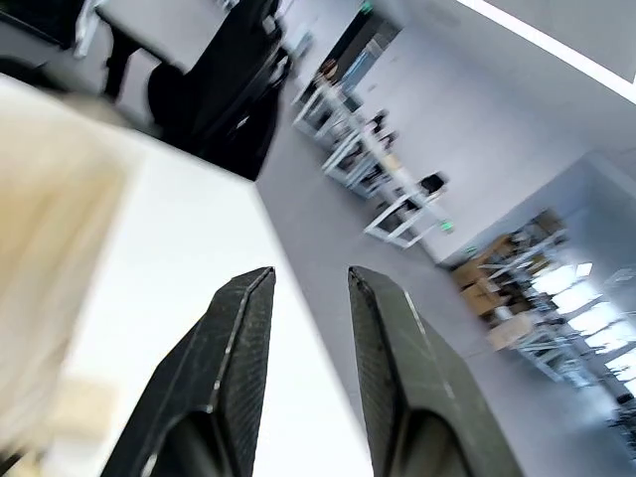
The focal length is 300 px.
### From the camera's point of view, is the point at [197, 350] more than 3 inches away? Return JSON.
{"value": false}

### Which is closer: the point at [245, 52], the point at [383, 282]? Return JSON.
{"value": "point at [383, 282]"}

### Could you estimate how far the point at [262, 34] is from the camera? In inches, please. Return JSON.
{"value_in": 34.0}

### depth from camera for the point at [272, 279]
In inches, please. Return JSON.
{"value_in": 3.7}

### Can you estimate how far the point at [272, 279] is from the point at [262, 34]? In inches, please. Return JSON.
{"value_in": 39.9}

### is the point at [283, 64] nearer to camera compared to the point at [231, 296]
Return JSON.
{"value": false}

